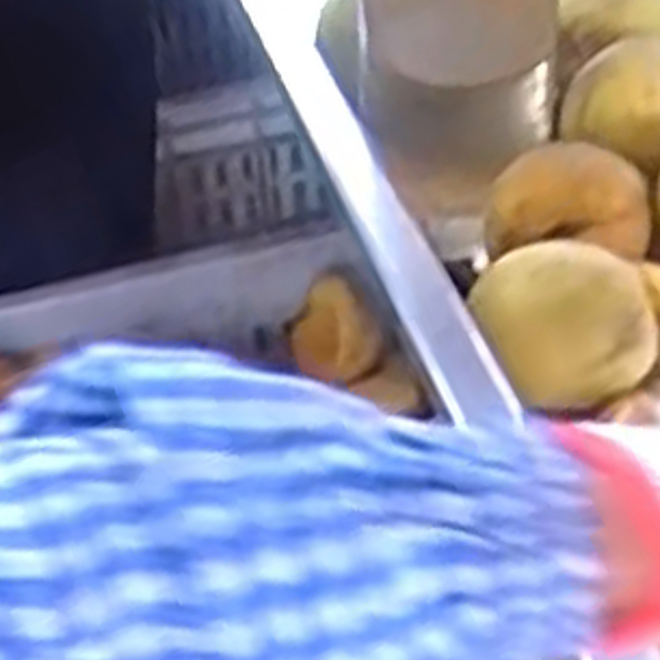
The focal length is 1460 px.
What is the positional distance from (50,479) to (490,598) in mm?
93

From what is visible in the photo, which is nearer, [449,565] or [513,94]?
[449,565]

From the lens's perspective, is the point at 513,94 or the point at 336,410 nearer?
the point at 336,410

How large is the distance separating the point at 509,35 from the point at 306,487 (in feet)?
1.038

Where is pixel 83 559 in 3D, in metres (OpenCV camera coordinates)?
(-0.049, 0.046, 0.290)

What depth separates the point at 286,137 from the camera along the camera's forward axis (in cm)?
96.4

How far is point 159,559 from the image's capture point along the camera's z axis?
0.292 metres

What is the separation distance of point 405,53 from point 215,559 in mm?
355

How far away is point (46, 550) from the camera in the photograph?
0.291m

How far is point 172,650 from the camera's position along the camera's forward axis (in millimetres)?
296

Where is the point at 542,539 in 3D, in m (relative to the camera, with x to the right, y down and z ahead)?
(0.043, 0.042, 0.304)

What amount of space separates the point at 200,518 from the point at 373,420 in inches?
1.70

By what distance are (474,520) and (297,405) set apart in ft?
0.140

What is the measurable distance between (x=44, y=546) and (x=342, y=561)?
6.0 cm

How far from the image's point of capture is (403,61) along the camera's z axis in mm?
605

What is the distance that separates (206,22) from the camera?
1.237 m

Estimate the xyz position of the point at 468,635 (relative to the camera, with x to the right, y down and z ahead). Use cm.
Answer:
(2.8, 6.2, 30.7)

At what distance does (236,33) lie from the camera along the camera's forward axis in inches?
49.18

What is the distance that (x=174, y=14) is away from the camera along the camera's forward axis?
1.222 metres

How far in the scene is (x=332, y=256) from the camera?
830 mm
